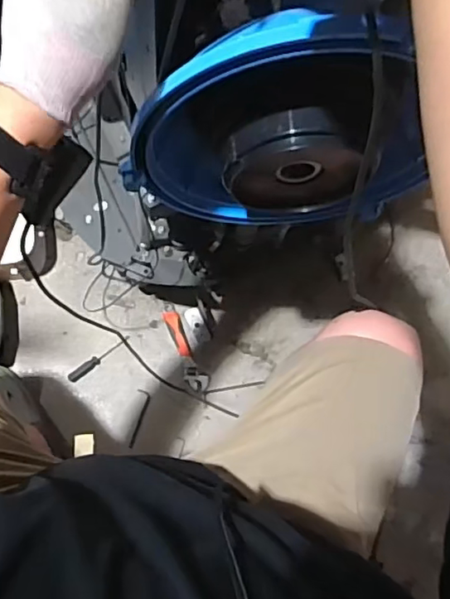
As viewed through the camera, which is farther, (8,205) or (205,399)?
(205,399)

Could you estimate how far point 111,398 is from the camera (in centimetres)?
108.0

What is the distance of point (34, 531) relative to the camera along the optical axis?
0.29 meters

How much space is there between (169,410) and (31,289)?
36.6 centimetres

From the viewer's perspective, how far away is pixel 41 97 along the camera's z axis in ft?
1.21

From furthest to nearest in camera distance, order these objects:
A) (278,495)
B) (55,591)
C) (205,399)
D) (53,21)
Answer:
(205,399) > (278,495) > (53,21) > (55,591)

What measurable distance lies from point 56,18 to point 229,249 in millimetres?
674

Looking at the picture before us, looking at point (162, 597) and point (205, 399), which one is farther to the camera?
point (205, 399)

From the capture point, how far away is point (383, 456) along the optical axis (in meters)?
0.61

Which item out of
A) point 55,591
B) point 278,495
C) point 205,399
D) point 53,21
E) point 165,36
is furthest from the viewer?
point 205,399

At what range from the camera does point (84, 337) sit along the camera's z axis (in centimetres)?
110.5

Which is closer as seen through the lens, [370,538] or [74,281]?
[370,538]

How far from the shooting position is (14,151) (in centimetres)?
37.1

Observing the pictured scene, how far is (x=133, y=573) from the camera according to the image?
0.942ft

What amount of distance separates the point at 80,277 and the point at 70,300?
0.171ft

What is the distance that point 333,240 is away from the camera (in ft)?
3.41

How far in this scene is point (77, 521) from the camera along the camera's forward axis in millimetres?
318

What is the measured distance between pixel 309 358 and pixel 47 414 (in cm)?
61.1

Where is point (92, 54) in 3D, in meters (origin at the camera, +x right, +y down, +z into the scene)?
(-0.086, -0.156, 0.367)

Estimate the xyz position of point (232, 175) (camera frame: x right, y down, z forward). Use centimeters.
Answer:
(0.5, -11.1, 51.9)

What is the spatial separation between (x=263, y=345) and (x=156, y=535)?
802 mm

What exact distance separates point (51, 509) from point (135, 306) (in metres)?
0.81

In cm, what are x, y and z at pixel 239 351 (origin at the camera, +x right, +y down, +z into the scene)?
(2.7, 10.4, 112.2)
